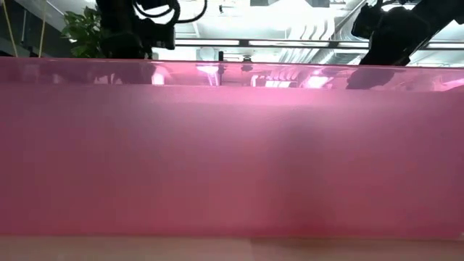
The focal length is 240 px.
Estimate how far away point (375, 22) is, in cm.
38.7
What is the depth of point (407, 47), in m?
0.335
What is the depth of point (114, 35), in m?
0.326
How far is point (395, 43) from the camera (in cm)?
33.8
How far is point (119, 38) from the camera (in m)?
0.328
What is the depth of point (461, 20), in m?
0.384
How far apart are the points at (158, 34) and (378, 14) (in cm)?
35.7
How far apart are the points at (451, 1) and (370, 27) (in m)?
0.107
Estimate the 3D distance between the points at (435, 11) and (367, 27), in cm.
8.9
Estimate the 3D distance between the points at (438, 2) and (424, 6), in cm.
1.7
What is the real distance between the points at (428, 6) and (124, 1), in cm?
48.0
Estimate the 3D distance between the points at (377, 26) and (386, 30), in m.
0.047
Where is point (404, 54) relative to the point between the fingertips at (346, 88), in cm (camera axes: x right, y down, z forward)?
4.4, -3.3, -7.8
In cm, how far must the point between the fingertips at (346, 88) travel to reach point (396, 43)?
9.6
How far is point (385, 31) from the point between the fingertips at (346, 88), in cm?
10.1
